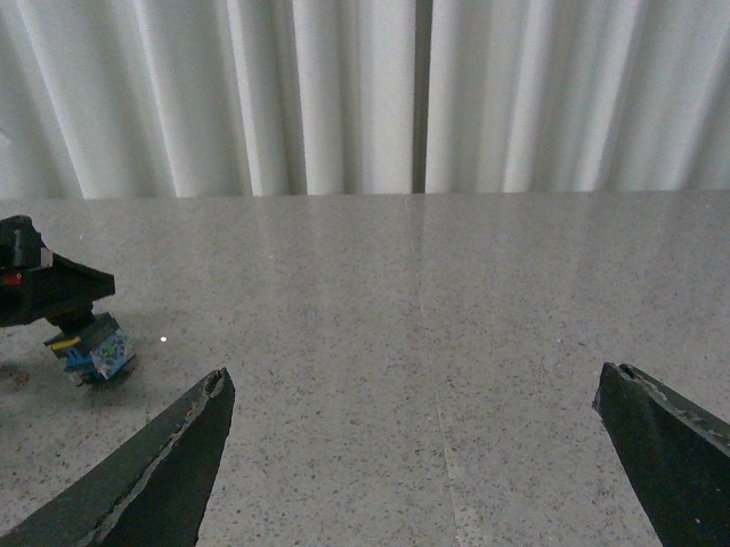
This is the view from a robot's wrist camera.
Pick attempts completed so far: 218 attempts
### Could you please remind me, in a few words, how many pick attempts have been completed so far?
218 attempts

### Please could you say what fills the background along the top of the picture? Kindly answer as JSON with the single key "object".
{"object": "curtain"}

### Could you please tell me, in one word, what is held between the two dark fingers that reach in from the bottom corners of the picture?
Nothing

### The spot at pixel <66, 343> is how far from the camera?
11.7 inches

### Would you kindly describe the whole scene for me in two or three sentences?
A speckled grey surface stretches back to a pale, pleated curtain. Two dark gripper fingers reach in from the bottom corners, with open space between them. At the left edge, another black device is partly in view, next to a small item with blue and yellow markings.

